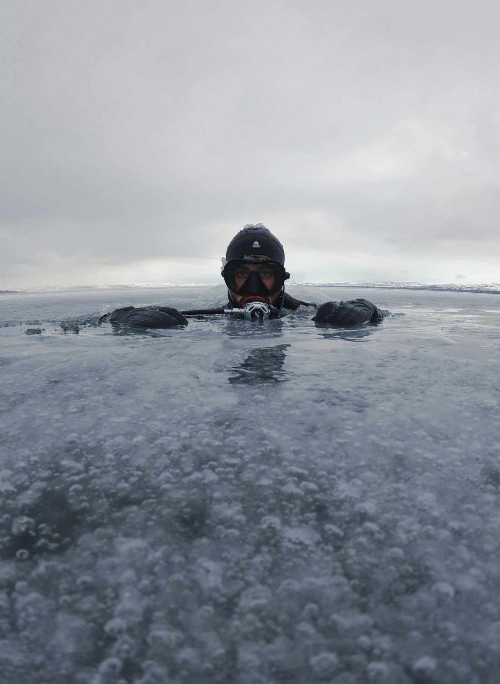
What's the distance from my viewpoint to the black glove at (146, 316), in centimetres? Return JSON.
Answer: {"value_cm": 108.1}
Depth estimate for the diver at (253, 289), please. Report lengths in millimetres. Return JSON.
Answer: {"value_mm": 1208}
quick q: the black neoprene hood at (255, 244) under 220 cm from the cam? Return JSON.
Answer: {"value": true}
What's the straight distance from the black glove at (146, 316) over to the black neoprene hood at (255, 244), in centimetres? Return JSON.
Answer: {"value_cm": 35.8}
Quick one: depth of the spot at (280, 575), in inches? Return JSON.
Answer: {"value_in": 13.1}
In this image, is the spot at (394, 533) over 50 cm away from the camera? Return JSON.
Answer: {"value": false}
